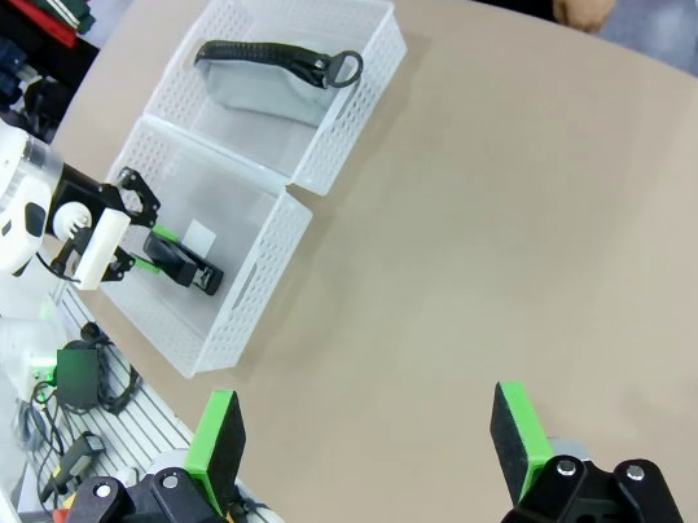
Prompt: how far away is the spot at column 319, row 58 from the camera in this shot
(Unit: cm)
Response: 43.4

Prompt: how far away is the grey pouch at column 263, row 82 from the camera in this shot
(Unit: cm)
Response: 51.4

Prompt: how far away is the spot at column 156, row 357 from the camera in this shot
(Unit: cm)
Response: 56.9

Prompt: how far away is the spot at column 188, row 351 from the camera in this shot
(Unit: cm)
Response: 48.5

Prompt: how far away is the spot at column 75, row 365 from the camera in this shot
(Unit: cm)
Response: 82.2

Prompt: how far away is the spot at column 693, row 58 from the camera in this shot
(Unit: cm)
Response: 110.5

